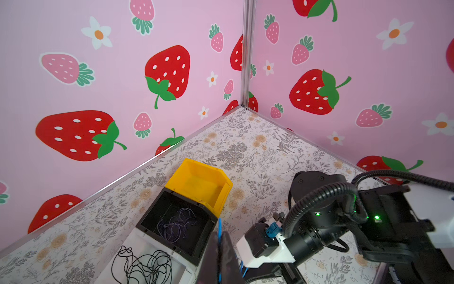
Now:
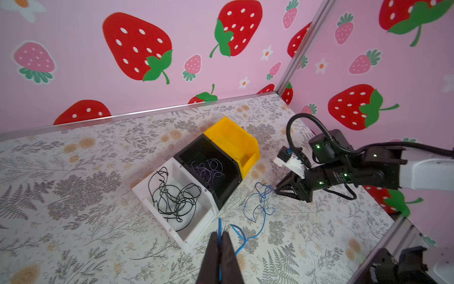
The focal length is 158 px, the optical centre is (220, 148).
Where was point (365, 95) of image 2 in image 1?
[318, 79]
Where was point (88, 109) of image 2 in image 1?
[56, 205]
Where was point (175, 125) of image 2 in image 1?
[144, 184]
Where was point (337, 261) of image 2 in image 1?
[349, 274]
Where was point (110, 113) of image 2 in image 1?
[80, 199]
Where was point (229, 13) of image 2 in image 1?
[154, 67]
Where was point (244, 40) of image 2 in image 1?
[182, 80]
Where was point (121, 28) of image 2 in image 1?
[55, 127]
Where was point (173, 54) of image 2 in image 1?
[118, 123]
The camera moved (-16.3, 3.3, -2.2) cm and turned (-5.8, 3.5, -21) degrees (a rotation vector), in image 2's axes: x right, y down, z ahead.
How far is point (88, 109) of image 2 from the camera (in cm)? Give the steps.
Match in image 1: (56, 205)
Lens distortion: small
Without the rotation = (56, 205) rotated by (5.8, -3.5, 21) degrees = (29, 124)
Parallax in x = 29 − 88 = -59 px
Pixels from centre = 29 − 220 = -191 px
Depth = (focal length × move right − pixels from centre × move ahead) ÷ parallax = (158 × (-16.3) − (-191) × (-2.2)) ÷ (-59) = (-2575.4 − 420.2) ÷ (-59) = -2995.6 ÷ (-59) = 50.8 cm
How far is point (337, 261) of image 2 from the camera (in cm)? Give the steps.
Match in image 1: (349, 274)
Lens distortion: small, but non-square pixels can throw off triangulation
Depth ≈ 45.4 cm
